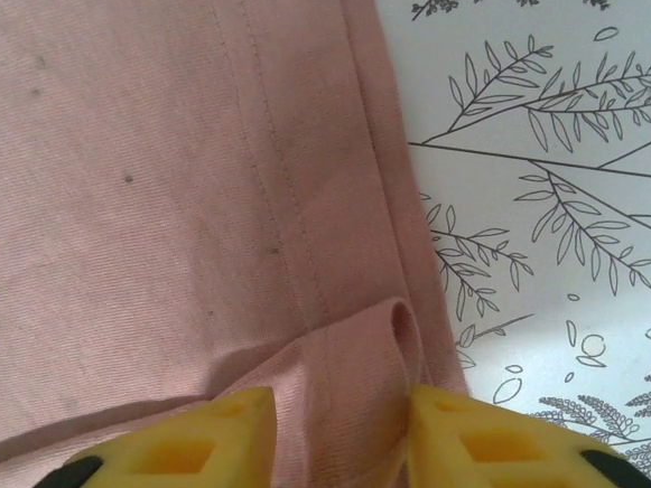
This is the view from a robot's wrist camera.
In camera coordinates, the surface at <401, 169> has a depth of 10.0 cm.
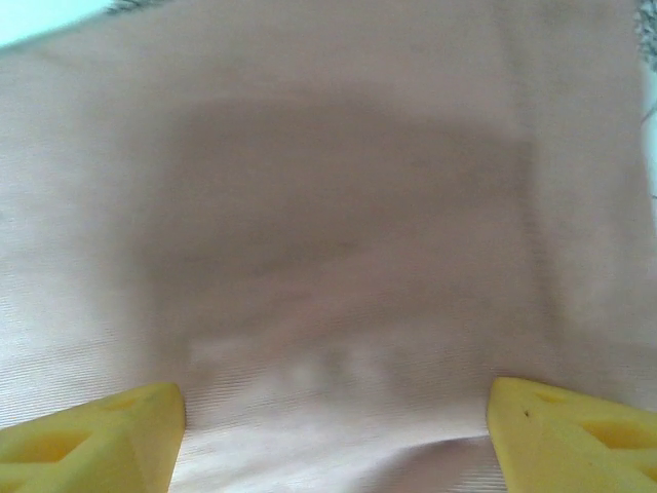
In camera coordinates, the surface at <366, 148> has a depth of 9.7 cm.
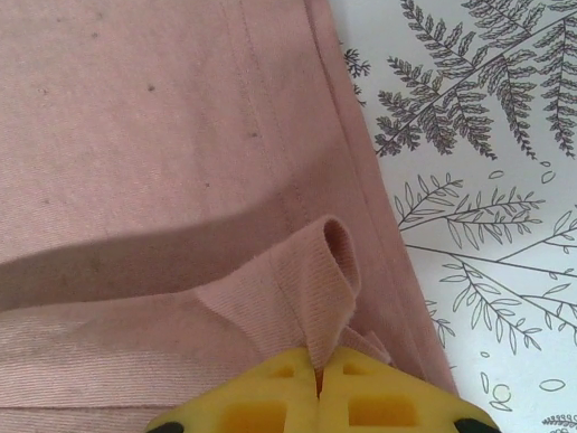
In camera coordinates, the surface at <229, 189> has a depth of 14.7 cm.
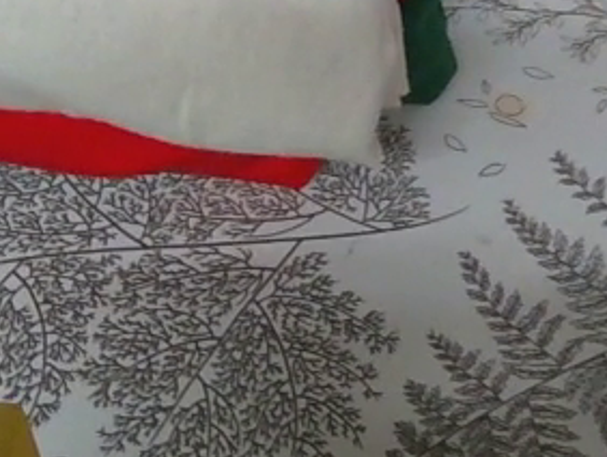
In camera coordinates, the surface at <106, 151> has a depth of 18.2 cm.
